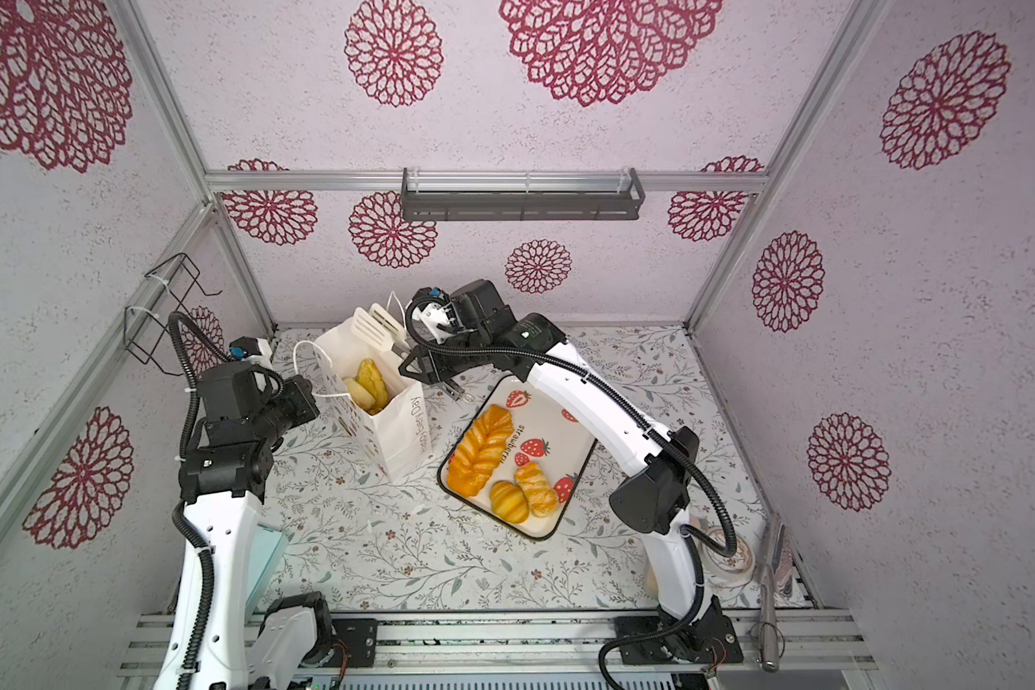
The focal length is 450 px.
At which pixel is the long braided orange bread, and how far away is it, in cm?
(476, 457), 95.5 cm
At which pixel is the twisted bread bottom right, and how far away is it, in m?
(542, 499), 0.881 m
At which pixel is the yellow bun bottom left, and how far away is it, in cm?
(509, 502), 87.4 cm
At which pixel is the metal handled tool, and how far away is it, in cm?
(775, 530), 86.3 cm
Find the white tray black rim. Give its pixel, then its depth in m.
(511, 457), 0.988 m
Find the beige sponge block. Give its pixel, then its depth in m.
(652, 589), 0.781 m
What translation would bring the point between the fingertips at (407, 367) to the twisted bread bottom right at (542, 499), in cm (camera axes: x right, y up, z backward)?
25.3, -26.0, -10.4
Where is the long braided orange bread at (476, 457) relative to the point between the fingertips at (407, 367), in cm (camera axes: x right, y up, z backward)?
12.6, -19.2, -17.8
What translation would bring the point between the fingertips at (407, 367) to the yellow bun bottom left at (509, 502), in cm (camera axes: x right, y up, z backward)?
18.7, -26.3, -9.7
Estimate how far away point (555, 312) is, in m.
1.274
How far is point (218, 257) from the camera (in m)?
1.050
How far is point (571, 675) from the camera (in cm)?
73.4
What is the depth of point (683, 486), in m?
0.575
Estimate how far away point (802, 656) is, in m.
0.749
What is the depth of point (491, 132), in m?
0.888
